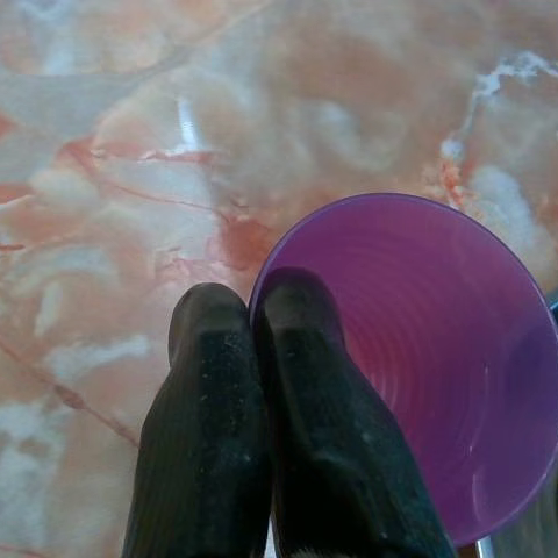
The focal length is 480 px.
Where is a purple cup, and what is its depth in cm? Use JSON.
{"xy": [452, 336], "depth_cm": 12.9}
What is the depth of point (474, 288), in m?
0.120
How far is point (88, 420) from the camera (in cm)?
17.1
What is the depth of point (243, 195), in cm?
21.3
